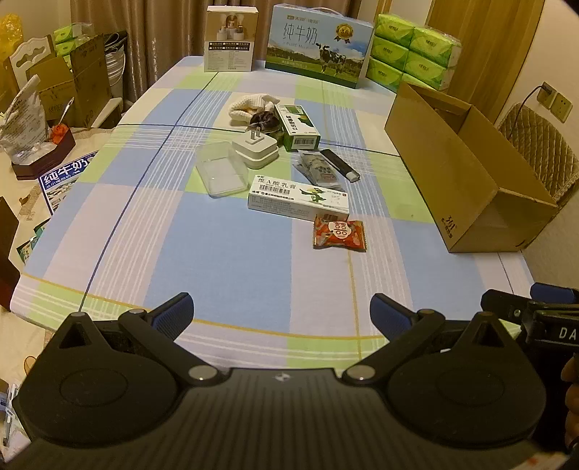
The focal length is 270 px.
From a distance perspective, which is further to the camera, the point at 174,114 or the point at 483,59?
the point at 483,59

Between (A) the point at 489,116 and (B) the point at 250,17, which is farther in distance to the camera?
(A) the point at 489,116

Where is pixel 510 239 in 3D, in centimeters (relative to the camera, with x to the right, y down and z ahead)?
(37.7, 1.5, 33.0)

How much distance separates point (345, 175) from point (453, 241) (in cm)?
19.6

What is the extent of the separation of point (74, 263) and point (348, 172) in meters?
0.407

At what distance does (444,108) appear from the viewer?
487mm

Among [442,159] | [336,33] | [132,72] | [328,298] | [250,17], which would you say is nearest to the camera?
[328,298]

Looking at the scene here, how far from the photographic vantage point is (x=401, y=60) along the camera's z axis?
645 millimetres

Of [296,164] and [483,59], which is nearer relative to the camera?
[296,164]

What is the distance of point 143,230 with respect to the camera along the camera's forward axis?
295mm

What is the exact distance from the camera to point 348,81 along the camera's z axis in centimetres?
66.4

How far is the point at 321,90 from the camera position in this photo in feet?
2.061

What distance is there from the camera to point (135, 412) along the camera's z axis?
41 millimetres

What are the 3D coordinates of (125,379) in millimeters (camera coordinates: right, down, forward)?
(-39, 36, 51)

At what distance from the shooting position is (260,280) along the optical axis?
27.9cm

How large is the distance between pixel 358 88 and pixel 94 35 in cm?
129.6

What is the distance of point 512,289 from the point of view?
314 millimetres

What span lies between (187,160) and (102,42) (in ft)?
4.023

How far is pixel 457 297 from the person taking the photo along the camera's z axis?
0.296 metres

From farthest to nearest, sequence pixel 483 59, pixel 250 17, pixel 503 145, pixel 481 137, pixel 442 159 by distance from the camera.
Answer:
pixel 483 59 > pixel 250 17 > pixel 481 137 > pixel 503 145 > pixel 442 159

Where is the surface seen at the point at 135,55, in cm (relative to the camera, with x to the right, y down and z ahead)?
(-89.3, -105.9, 120.0)

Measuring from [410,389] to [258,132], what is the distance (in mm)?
400

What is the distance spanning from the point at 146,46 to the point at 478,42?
1.707 meters
